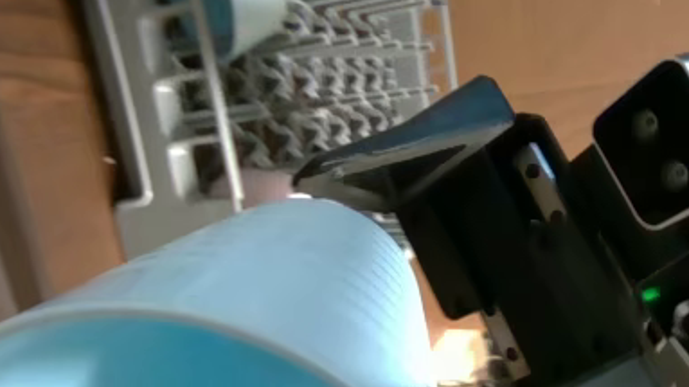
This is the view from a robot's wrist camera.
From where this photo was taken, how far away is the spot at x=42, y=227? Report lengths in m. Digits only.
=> 0.385
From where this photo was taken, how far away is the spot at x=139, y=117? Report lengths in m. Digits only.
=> 0.402
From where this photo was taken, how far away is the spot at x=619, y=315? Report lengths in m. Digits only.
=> 0.178
